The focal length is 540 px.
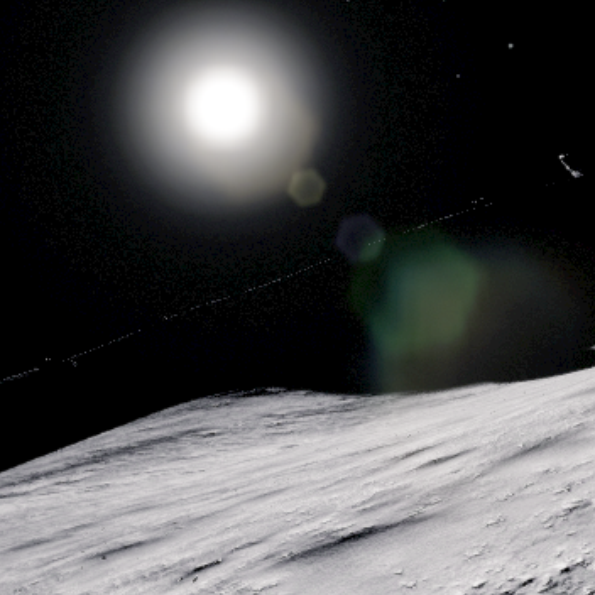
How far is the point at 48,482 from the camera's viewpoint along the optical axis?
23805mm

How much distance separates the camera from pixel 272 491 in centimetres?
780

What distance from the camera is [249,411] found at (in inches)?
1416

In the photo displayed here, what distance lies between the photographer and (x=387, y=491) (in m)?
4.89

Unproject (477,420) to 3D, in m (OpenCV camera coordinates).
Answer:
(2.76, 1.80, 8.45)

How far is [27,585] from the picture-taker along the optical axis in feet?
21.7

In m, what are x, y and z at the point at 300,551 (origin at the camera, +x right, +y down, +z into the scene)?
(0.04, 1.65, 3.94)

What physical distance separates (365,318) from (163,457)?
58246mm

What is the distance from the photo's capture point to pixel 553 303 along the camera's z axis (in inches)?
1862

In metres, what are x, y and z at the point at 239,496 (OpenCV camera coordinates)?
(-0.79, 2.76, 8.39)

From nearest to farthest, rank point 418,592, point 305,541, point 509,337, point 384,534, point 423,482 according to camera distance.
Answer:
point 418,592, point 384,534, point 305,541, point 423,482, point 509,337

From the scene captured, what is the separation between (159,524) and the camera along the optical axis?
7.92 metres

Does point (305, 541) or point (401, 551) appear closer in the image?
point (401, 551)

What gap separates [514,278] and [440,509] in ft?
253

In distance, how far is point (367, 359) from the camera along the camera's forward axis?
47.5m

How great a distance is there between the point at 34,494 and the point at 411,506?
2035cm

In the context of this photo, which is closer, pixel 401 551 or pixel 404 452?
pixel 401 551

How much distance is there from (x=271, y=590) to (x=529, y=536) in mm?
1478

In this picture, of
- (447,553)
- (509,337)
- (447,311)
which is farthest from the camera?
(447,311)

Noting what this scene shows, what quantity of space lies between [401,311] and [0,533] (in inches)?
2690

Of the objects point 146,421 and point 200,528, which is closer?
point 200,528

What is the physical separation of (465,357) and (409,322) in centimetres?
3375

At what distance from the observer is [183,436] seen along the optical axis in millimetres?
30410
